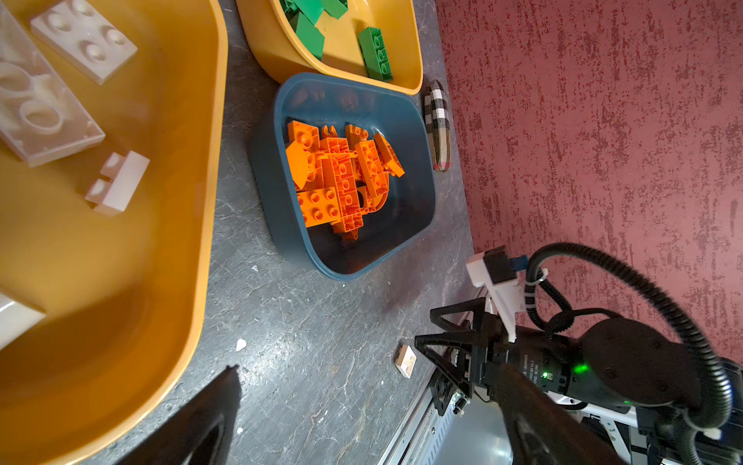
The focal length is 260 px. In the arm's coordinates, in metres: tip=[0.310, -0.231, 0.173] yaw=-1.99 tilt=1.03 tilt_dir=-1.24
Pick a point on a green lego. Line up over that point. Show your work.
Green lego: pixel (370, 36)
Going straight down, the gripper lands at: (204, 324)
Gap right in the image ≈ 0.158 m
Gap up in the image ≈ 0.329 m
Image right, in the arm's axes = (cos(yaw), sin(yaw)) = (cos(-1.99), sin(-1.99)) = (-0.407, -0.913)
Image up, in the arm's axes = (-sin(yaw), cos(yaw)) = (0.913, -0.407)
Move = gap right * image right + gap up * image up = 0.158 * (-0.407, -0.913) + 0.329 * (0.913, -0.407) = (0.236, -0.278) m
New position = tip + move = (0.310, -0.231) + (0.236, -0.278) = (0.546, -0.509) m
Distance to move = sqrt(0.236^2 + (-0.278)^2) = 0.365 m
Lined up already (within 0.02 m)? 0.365 >= 0.02, so no
